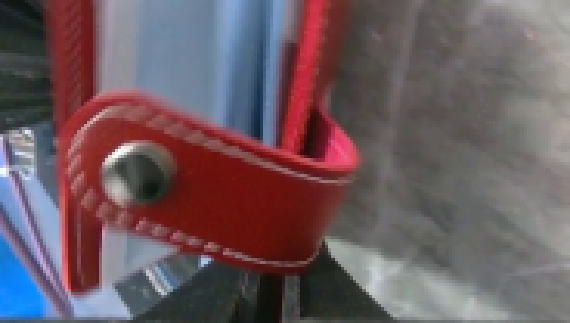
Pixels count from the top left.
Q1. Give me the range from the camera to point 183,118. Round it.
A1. The camera is 8 centimetres from point 183,118.

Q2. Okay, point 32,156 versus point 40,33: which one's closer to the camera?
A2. Point 40,33, by the look of it.

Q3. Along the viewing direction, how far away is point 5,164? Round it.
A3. Depth: 48 centimetres.

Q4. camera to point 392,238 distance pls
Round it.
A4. I'd say 17 centimetres.

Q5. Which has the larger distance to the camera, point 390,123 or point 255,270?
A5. Point 390,123 is the farther one.

